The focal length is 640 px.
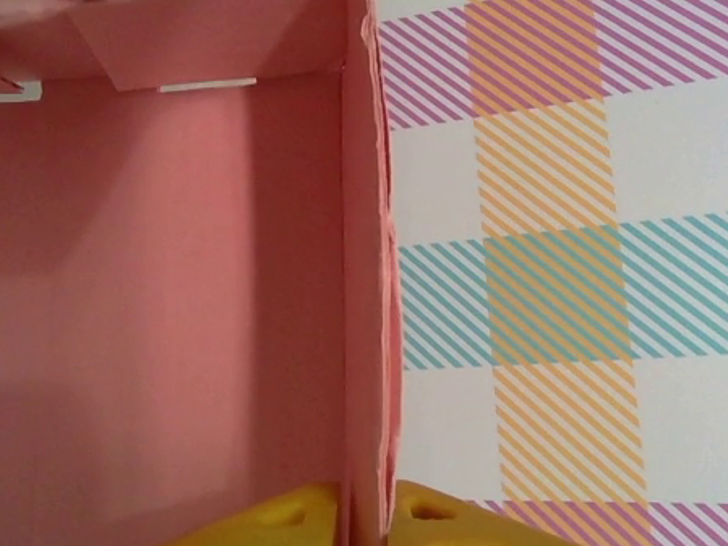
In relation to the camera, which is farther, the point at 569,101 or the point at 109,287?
the point at 569,101

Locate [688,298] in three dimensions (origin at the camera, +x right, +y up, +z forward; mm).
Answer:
(198, -16, 391)

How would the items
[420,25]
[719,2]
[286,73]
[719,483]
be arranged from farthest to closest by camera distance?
[420,25] > [719,2] > [719,483] > [286,73]

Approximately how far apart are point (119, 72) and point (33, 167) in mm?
28

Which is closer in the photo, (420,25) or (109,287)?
(109,287)

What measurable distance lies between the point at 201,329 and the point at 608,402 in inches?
13.24

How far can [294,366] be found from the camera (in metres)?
0.120

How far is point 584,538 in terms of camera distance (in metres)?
0.391

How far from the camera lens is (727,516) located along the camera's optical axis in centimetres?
36.8

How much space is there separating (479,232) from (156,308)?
0.335 meters

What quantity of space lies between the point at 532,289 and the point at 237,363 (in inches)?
12.91

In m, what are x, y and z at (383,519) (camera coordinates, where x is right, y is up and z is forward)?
(0.002, -0.029, 0.076)

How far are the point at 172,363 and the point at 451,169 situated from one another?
351mm

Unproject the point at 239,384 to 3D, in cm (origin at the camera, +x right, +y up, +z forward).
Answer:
(-2.4, -2.1, 12.1)

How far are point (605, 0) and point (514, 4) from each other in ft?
0.197

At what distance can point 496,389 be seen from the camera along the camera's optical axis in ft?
1.375

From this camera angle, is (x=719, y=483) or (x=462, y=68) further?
(x=462, y=68)

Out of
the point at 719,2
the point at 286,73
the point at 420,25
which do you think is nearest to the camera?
the point at 286,73

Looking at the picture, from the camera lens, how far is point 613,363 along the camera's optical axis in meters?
0.399

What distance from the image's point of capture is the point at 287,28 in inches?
4.39

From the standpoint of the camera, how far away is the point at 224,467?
12.0 centimetres

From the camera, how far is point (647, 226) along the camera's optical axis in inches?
15.91

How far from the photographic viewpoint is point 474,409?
42.1cm
